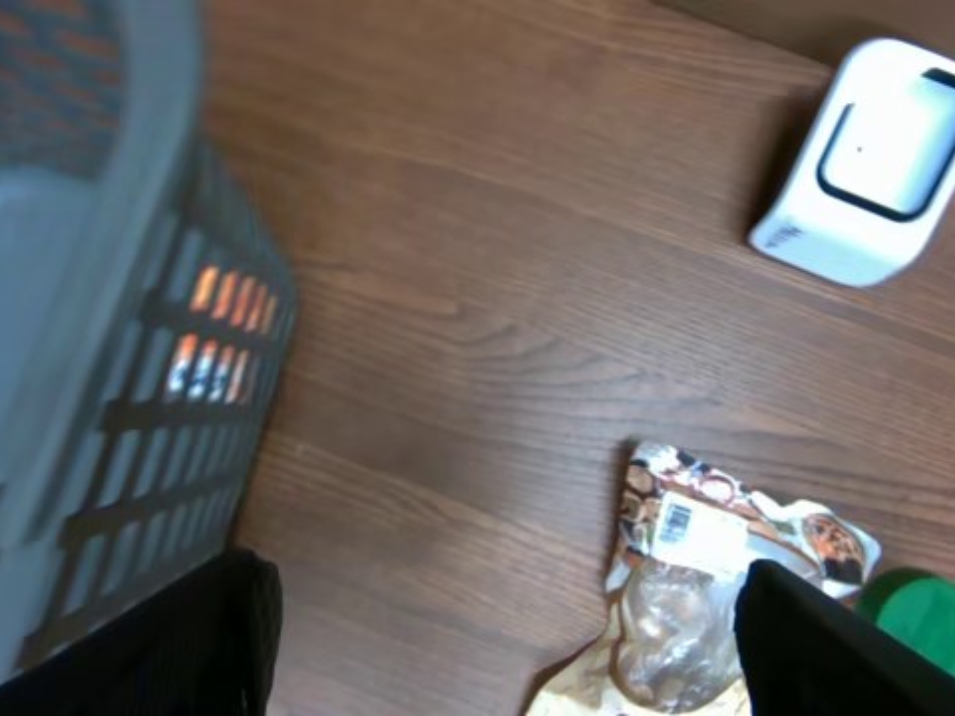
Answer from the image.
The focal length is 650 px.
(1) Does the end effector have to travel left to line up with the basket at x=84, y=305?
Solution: Yes
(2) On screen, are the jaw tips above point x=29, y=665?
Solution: Yes
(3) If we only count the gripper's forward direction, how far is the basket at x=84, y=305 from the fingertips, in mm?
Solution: Approximately 70 mm
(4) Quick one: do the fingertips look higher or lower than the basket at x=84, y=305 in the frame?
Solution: Lower
